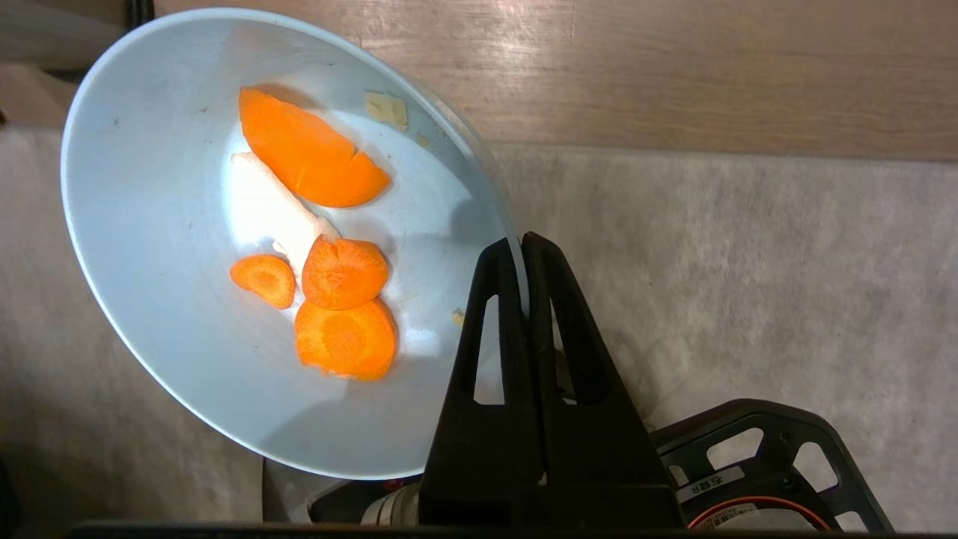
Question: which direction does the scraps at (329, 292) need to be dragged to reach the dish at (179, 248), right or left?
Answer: left

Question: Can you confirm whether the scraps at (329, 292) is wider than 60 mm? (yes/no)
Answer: No.

